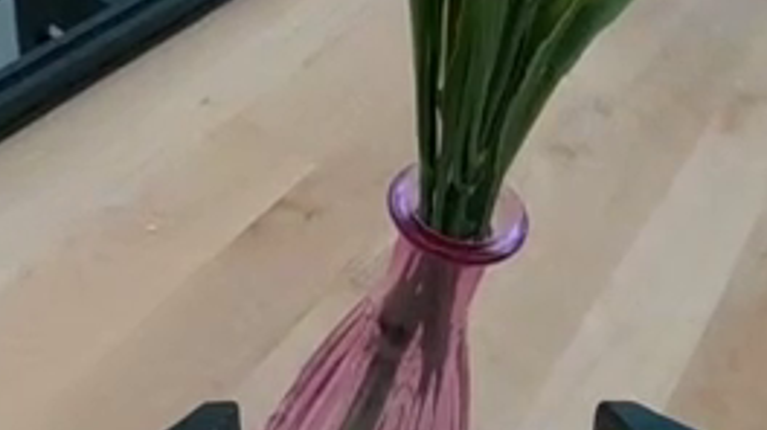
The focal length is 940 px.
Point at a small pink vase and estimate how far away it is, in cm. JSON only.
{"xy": [367, 428], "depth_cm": 28.3}
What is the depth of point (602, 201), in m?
0.479
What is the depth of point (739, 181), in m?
0.509
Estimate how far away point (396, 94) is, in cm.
50.9
